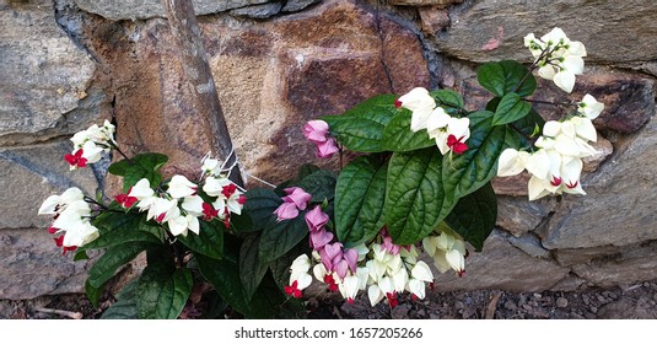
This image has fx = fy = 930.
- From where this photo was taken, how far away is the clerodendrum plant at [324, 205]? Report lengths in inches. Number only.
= 43.3
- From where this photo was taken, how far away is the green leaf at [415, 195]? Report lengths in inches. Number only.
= 40.3
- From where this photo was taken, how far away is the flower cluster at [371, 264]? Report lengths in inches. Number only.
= 43.7
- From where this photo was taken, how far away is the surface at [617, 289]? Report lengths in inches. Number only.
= 64.0
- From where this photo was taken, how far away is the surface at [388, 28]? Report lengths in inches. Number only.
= 49.1
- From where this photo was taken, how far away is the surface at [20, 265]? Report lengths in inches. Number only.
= 57.8
